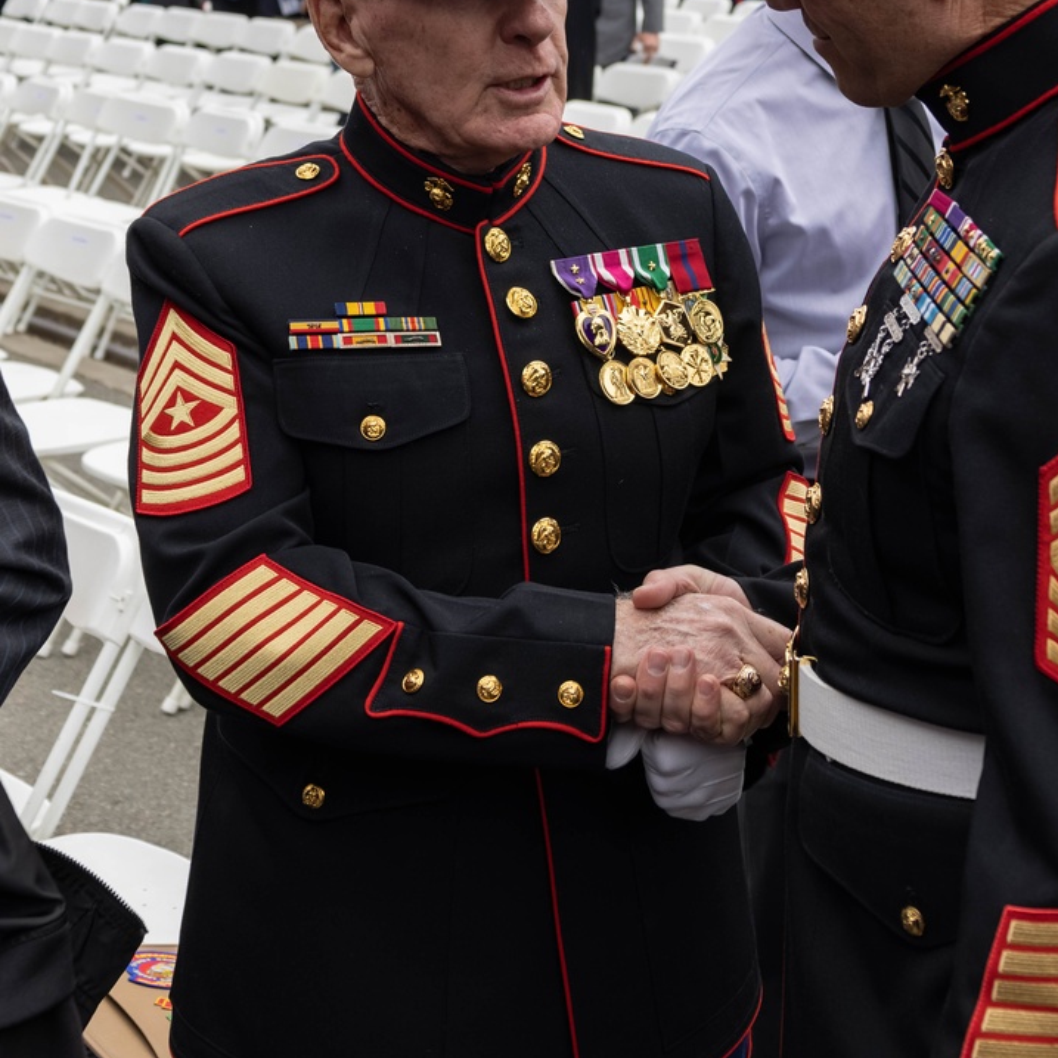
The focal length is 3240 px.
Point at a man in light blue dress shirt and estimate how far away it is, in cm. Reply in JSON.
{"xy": [801, 186], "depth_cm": 330.8}
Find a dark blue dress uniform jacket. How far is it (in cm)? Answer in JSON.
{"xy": [441, 639], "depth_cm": 232.0}
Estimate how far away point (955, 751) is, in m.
2.02
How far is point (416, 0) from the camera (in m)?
2.39
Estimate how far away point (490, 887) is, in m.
2.40
